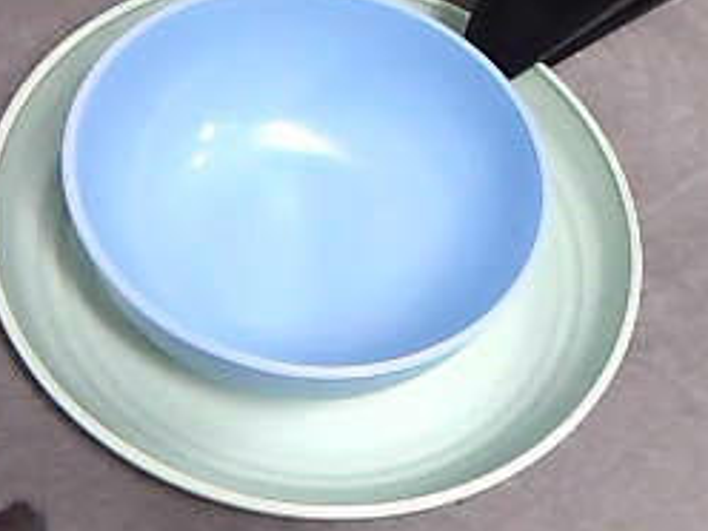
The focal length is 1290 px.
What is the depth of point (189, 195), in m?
0.404
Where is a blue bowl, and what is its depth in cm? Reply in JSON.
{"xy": [304, 169], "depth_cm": 42.3}
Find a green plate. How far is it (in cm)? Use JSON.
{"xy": [426, 441], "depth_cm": 38.4}
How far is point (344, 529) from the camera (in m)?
0.371
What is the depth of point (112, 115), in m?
0.377
